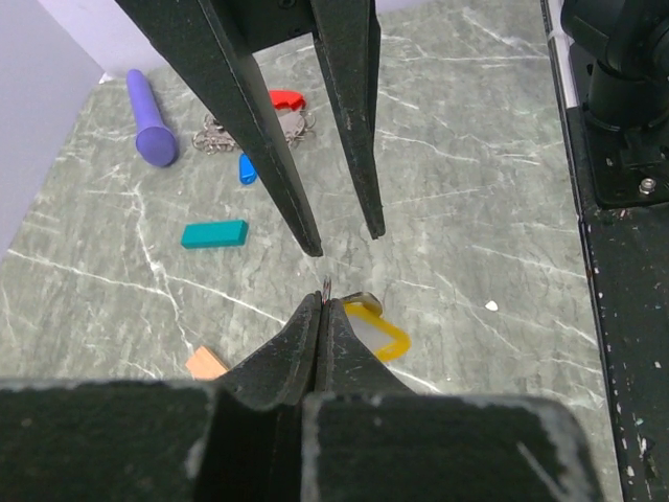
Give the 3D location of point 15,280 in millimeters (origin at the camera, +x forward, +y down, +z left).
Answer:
(589, 39, 415)

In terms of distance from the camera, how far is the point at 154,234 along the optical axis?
21.31 inches

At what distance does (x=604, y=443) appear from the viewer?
292 mm

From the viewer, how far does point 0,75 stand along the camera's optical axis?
0.64m

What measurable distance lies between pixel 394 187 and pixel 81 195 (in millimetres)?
451

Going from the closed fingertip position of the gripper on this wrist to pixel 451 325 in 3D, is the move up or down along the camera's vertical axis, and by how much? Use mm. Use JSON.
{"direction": "down", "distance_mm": 43}

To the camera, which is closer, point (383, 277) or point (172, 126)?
point (383, 277)

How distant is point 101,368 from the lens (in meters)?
0.47

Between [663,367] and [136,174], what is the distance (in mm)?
610

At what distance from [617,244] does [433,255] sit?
5.73 inches

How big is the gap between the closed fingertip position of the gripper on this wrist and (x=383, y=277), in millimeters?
264

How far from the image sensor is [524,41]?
0.49 metres

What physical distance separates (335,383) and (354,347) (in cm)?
2.1

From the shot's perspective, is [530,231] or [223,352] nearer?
[530,231]

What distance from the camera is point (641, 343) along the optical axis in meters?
0.31

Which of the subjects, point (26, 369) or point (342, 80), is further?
point (26, 369)

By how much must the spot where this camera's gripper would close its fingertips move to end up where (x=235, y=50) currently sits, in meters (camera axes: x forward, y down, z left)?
(-0.034, -0.069, 0.022)

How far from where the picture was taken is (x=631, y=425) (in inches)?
11.47

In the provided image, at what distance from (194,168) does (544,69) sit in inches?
16.50

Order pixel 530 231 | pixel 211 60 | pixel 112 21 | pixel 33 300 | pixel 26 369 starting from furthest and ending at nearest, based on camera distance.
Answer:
pixel 112 21
pixel 33 300
pixel 26 369
pixel 530 231
pixel 211 60

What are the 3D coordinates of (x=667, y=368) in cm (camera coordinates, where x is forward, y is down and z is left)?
(29.8, 8.0, -22.6)

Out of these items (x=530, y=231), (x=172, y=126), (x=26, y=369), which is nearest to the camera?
(x=530, y=231)

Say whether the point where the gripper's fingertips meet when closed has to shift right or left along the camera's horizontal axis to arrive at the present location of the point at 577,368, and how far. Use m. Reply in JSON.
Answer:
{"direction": "right", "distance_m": 0.178}

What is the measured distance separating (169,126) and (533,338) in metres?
0.55

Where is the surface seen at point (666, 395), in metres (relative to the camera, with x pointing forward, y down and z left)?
(0.292, 0.096, -0.221)

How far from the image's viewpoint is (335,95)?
11.9 cm

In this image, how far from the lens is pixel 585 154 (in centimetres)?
39.6
